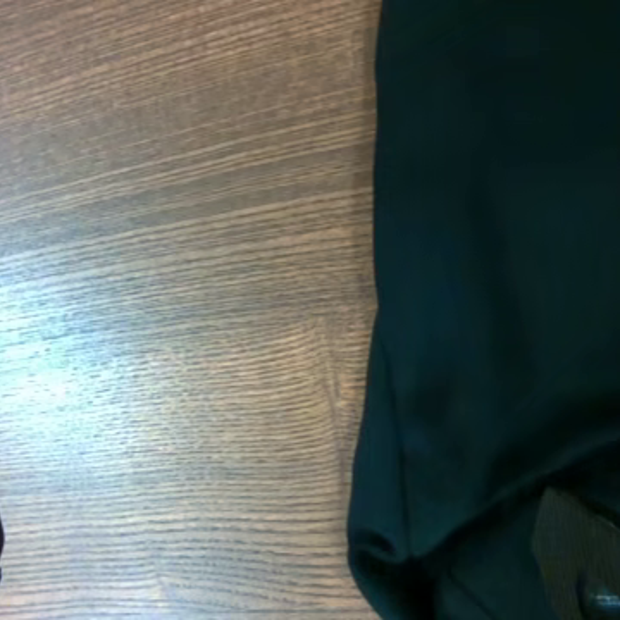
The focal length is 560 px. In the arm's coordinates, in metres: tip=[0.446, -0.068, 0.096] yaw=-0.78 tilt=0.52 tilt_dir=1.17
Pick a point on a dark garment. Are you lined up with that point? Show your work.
Dark garment: at (605, 345)
Where the gripper would land: (343, 420)
Offset right in the picture ≈ 0.081 m
Offset up in the picture ≈ 0.027 m
Picture right, in the arm's axes = (cos(yaw), sin(yaw)) = (cos(-0.78), sin(-0.78)) = (0.711, -0.703)
Picture up, in the arm's axes = (-sin(yaw), cos(yaw)) = (0.703, 0.711)
Move = offset right * picture right + offset up * picture up = 0.081 * (0.711, -0.703) + 0.027 * (0.703, 0.711) = (0.077, -0.038) m
Goal = tip + move = (0.446, -0.068) + (0.077, -0.038) = (0.523, -0.106) m
Distance to move = sqrt(0.077^2 + (-0.038)^2) = 0.086 m
Lined up (within 0.02 m)? 0.086 >= 0.02, so no
